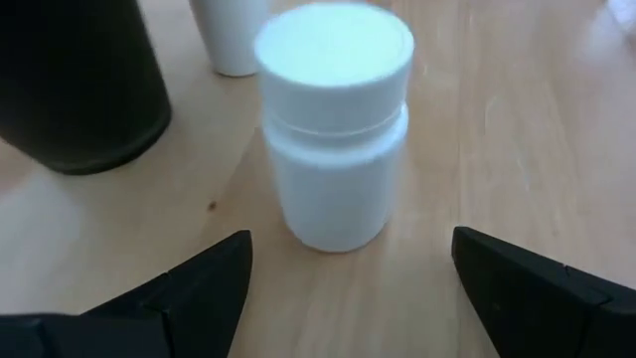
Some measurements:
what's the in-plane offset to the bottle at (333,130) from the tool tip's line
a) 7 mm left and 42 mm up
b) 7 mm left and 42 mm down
a) 7 mm left and 42 mm up
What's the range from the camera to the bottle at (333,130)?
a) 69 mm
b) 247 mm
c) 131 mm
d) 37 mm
a) 69 mm
